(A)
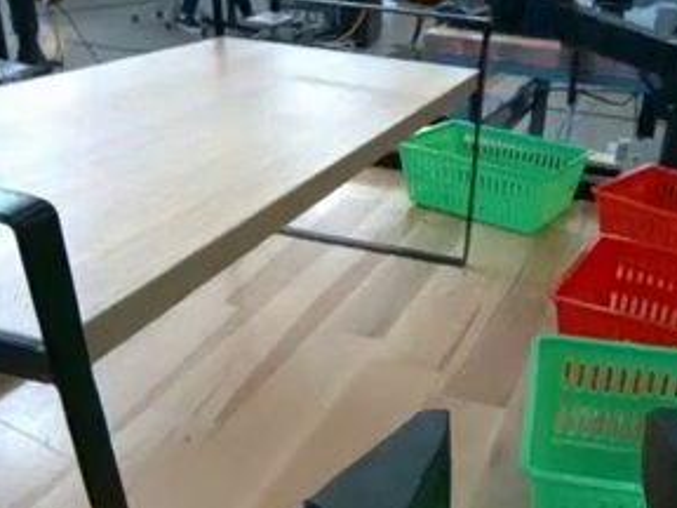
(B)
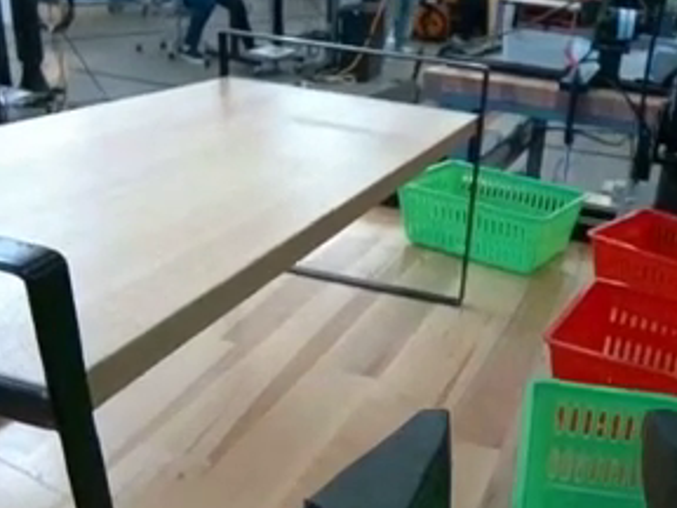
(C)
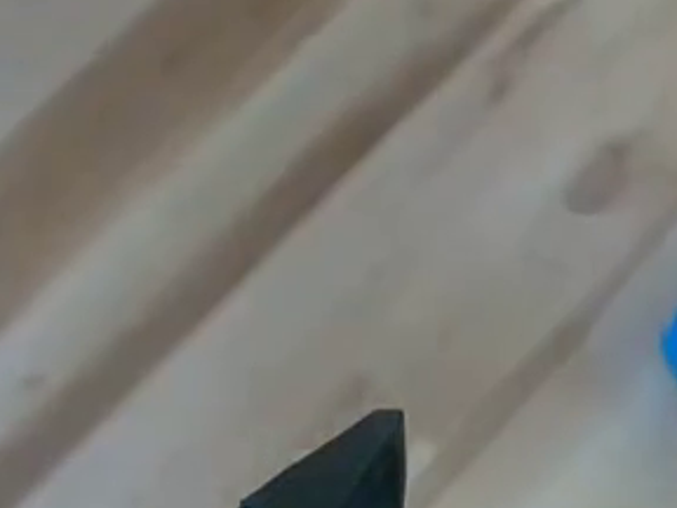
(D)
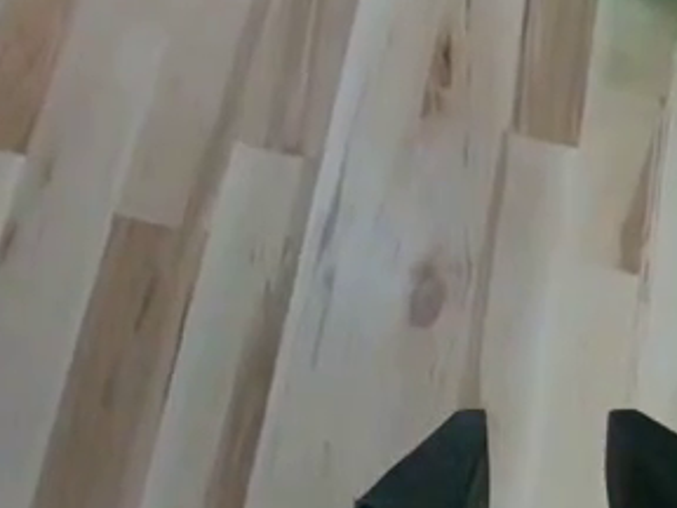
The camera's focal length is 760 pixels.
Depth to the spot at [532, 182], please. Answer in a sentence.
Relative to the camera, the spot at [532, 182] sits at a depth of 40.1 cm.
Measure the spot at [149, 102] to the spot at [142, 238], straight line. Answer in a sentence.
The segment joining the spot at [149, 102] and the spot at [142, 238] has a length of 7.0 cm.
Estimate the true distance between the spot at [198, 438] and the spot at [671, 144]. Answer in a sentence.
The Euclidean distance from the spot at [198, 438] to the spot at [671, 144] measures 29.5 cm.
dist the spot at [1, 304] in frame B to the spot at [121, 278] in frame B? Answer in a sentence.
The segment joining the spot at [1, 304] in frame B and the spot at [121, 278] in frame B has a length of 3.5 cm.
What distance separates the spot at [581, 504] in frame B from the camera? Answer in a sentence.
From where the picture was taken, the spot at [581, 504] in frame B is about 36.3 cm away.
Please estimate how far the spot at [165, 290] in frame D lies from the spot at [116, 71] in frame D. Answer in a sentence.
The spot at [165, 290] in frame D and the spot at [116, 71] in frame D sit about 11.3 cm from each other.
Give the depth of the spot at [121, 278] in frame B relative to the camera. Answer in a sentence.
The spot at [121, 278] in frame B appears at a camera distance of 25.5 cm.
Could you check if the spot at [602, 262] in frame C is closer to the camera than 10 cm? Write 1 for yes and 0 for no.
0
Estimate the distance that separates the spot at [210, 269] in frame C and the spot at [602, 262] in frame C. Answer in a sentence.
As the crow flies, the spot at [210, 269] in frame C to the spot at [602, 262] in frame C is 13.6 cm.
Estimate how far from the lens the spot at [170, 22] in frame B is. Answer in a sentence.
The depth of the spot at [170, 22] in frame B is 434.1 cm.
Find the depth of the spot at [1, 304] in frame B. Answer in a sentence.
The spot at [1, 304] in frame B is at a depth of 23.3 cm.
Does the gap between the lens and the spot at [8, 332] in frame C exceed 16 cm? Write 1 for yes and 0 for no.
1
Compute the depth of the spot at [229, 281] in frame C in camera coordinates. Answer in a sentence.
Looking through the camera, the spot at [229, 281] in frame C is about 26.9 cm away.
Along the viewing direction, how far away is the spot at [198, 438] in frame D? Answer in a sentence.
Measured from the camera, the spot at [198, 438] in frame D is 36.0 cm away.
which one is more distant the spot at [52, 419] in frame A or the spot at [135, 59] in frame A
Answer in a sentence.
Of the spot at [52, 419] in frame A and the spot at [135, 59] in frame A, the one with the larger depth is the spot at [135, 59] in frame A.
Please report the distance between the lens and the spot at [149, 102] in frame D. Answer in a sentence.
The range from the camera to the spot at [149, 102] in frame D is 40.4 cm.
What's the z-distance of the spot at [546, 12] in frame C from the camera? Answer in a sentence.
The spot at [546, 12] in frame C lies at roughly 27.3 cm from the camera.
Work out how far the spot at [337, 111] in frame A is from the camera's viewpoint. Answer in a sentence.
The spot at [337, 111] in frame A sits 40.2 cm from the camera.
